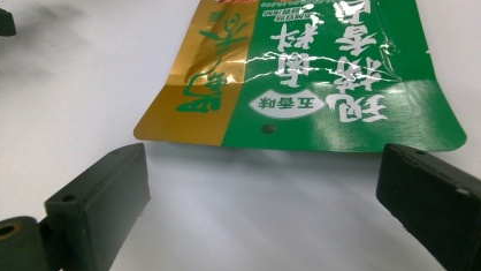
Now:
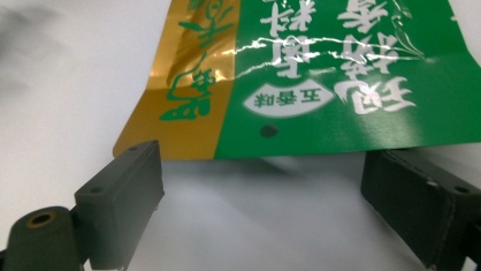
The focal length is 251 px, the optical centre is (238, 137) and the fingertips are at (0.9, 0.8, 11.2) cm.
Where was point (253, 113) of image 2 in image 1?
[257, 113]
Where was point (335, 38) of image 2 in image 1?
[331, 58]
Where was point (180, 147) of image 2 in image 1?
[192, 133]
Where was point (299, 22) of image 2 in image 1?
[303, 41]
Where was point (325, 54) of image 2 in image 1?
[321, 70]
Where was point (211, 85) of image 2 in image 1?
[223, 86]
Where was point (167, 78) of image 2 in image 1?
[185, 77]
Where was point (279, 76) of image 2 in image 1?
[281, 85]
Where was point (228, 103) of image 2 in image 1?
[236, 102]
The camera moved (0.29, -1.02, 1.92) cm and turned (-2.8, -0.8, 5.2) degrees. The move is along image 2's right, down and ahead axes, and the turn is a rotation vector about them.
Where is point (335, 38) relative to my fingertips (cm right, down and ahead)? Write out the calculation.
In image 1: (331, 58)
Lens distortion: small
Without the rotation = (331, 58) rotated by (2.8, 0.8, -5.2) degrees = (328, 35)
Disparity in x = 328 − 335 = -7 px, too small to triangulate
Depth by eye ≈ 12.4 cm
Right of the camera = (x − centre x) × depth / focal length = (335 − 238) × 12.4 / 251 = 4.8 cm
Down from the camera = (y − centre y) × depth / focal length = (38 − 137) × 12.4 / 251 = -4.9 cm
From the fingertips = (right, down, depth) − fingertips = (4.8, -4.9, 12.4) − (0.9, 0.8, 11.2) = (3.9, -5.7, 1.2) cm
Between the fingers? no
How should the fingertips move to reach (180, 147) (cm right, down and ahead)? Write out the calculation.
In image 1: (192, 133)
Lens distortion: small
Without the rotation = (192, 133) rotated by (2.8, 0.8, -5.2) degrees = (195, 125)
Disparity in y = 125 − 147 = -22 px
Pixels from centre = 125 − 137 = -12 px
Depth = (focal length × move down − pixels from centre × move ahead) / disparity = (251 × (-1.02) − (-12) × 1.92) / (-22) = (-256.02 − (-23.04)) / (-22) = -232.98 / (-22) = 10.6 cm
Right of the camera = (x − centre x) × depth / focal length = (180 − 238) × 10.6 / 251 = -2.4 cm
Down from the camera = (y − centre y) × depth / focal length = (147 − 137) × 10.6 / 251 = 0.4 cm
From the fingertips = (right, down, depth) − fingertips = (-2.4, 0.4, 10.6) − (0.9, 0.8, 11.2) = (-3.3, -0.4, -0.6) cm
Between the fingers? maybe
